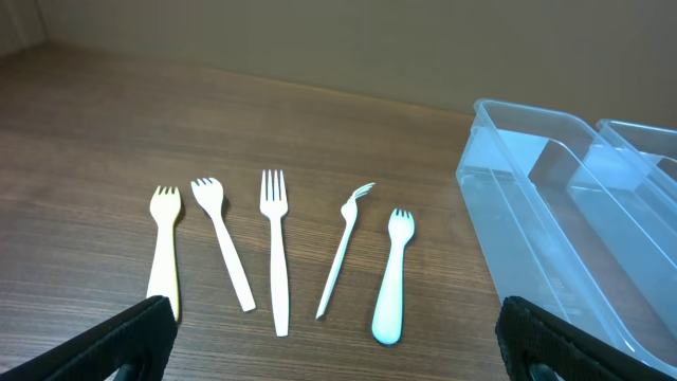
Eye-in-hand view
The separation between the fingertips and the glossy white plastic fork seen at (386, 324) measures 0.180 meters.
